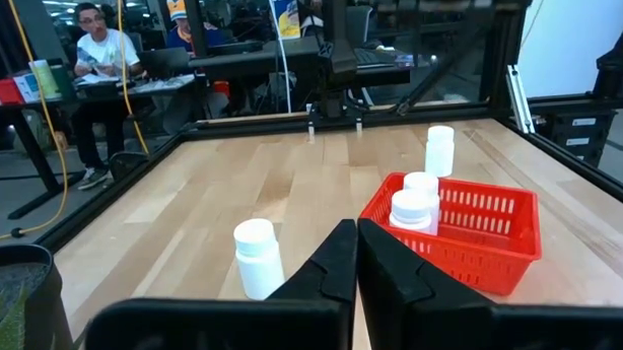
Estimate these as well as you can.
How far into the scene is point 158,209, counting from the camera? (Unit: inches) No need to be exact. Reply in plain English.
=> The range from the camera to point 158,209 is 19 in.
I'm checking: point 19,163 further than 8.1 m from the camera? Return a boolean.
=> false
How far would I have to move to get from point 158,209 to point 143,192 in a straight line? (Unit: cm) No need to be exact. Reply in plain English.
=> Point 143,192 lies at a distance from point 158,209 of about 8 cm.
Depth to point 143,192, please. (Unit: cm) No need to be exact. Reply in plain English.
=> Seen from the camera, point 143,192 lies at a depth of 55 cm.
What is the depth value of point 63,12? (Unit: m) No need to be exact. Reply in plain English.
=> The distance from the camera to point 63,12 is 3.04 m.
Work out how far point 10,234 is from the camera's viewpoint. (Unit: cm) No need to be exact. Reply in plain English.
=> The distance from the camera to point 10,234 is 205 cm.
